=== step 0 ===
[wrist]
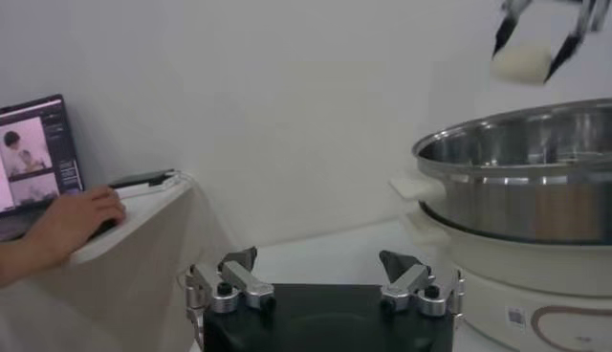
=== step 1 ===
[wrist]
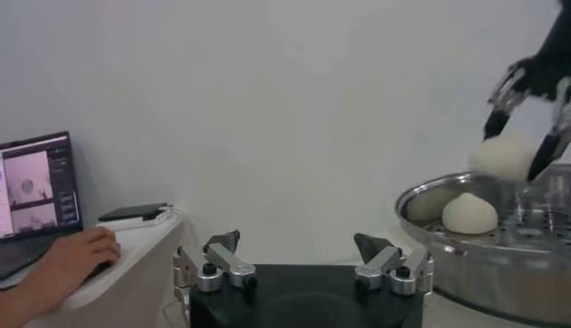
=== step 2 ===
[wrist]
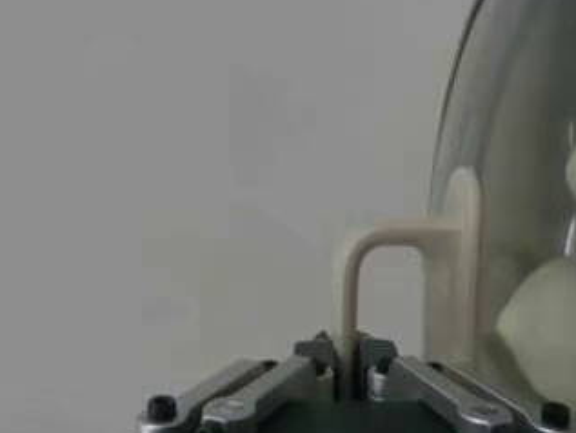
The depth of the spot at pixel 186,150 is 492 mm.
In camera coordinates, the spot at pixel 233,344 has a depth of 517 mm.
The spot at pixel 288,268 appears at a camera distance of 506 mm.
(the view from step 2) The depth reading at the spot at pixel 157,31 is 474 mm.
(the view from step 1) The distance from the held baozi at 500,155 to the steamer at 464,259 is 140 mm.
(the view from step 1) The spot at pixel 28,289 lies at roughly 374 mm from the camera.
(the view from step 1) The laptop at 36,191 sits 726 mm from the camera.
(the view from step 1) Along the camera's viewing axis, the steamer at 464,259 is 294 mm out.
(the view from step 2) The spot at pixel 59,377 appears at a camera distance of 526 mm.
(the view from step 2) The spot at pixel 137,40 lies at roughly 476 mm from the camera.
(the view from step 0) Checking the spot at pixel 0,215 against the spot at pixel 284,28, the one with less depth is the spot at pixel 284,28.
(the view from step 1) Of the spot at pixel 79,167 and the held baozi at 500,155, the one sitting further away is the spot at pixel 79,167.
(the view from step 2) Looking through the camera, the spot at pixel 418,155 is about 490 mm away.
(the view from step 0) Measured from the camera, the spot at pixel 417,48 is 629 mm away.
